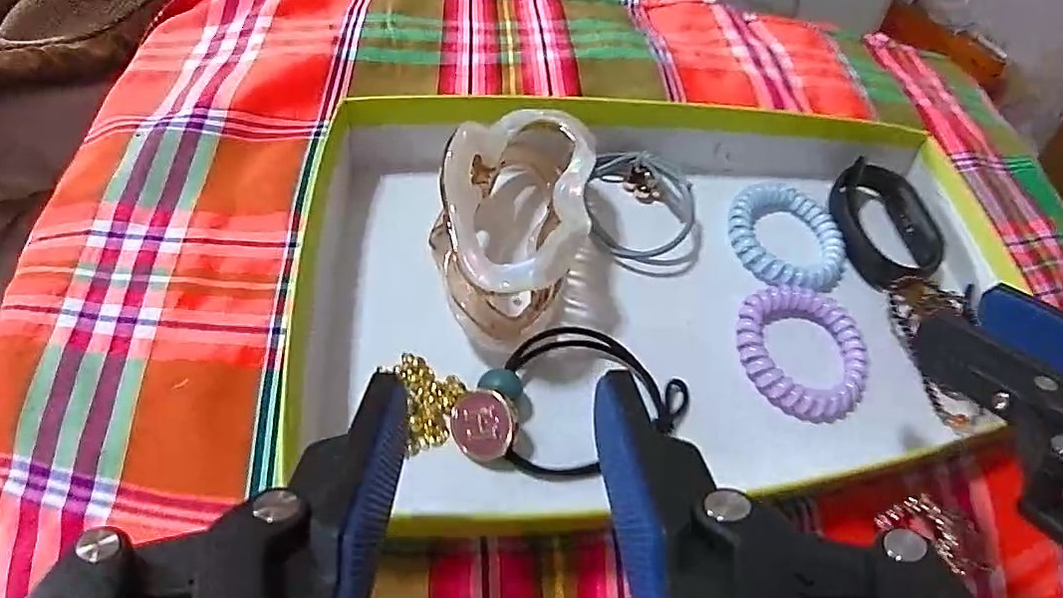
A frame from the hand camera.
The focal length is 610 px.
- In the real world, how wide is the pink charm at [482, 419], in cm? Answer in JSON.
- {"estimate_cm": 2}
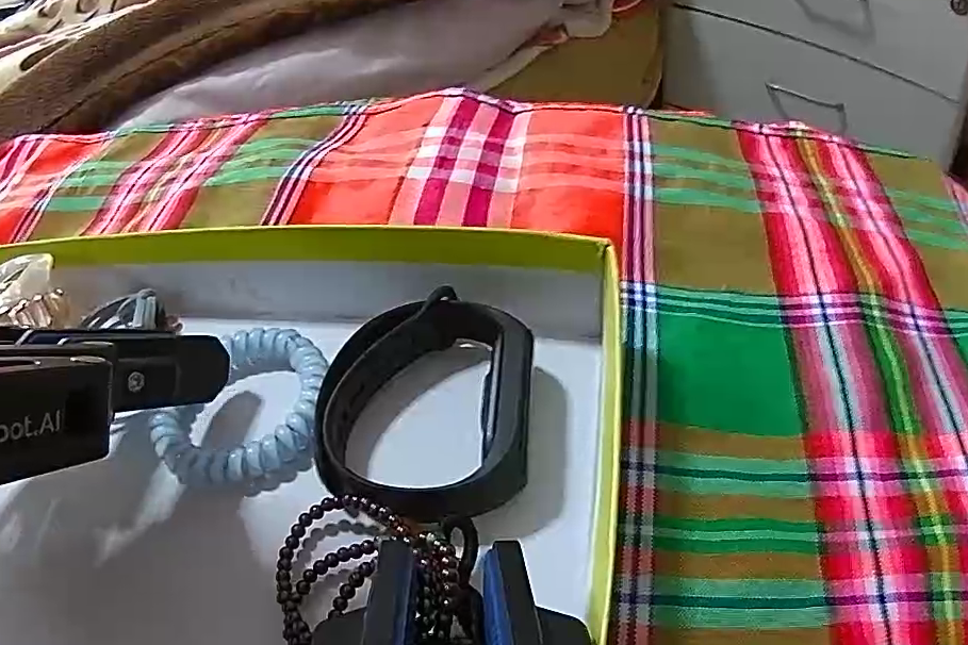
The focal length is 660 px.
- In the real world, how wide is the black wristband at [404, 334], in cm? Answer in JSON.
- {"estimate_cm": 5}
